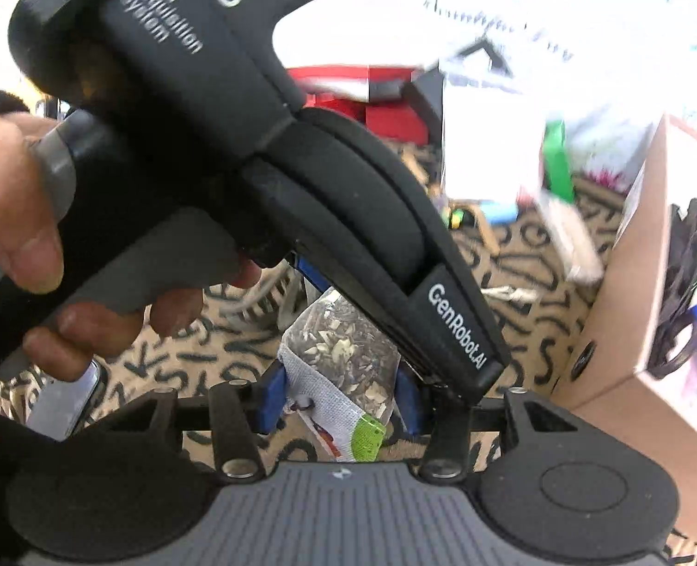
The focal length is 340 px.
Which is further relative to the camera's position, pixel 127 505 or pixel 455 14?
pixel 455 14

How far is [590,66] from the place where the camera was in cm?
20.8

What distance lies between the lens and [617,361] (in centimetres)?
10.5

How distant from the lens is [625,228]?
206 mm

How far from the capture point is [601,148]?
0.857 ft

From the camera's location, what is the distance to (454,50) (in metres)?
0.291

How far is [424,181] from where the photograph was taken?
29.3 cm

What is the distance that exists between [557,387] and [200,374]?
0.777 ft

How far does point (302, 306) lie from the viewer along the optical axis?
0.245 metres

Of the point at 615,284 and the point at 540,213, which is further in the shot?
the point at 540,213

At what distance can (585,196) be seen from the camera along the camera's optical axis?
10.76 inches

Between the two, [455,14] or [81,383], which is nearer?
[81,383]

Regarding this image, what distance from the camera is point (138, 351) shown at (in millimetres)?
239

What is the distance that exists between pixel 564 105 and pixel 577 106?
0.015 metres

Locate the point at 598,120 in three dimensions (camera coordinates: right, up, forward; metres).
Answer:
(0.244, 0.159, 0.242)

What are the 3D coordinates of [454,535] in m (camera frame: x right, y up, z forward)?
(0.016, -0.037, 0.039)

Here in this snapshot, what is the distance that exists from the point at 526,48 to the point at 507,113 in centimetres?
9.1

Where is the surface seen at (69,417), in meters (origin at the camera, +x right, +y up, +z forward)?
(-0.232, -0.112, 0.200)

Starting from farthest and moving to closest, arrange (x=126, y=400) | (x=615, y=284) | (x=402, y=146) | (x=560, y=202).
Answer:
(x=402, y=146), (x=560, y=202), (x=126, y=400), (x=615, y=284)

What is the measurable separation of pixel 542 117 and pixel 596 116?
7.6 centimetres

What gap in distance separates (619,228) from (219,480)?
340mm

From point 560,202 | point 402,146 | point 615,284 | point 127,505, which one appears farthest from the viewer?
point 402,146

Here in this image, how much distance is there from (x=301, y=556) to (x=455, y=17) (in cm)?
39.4
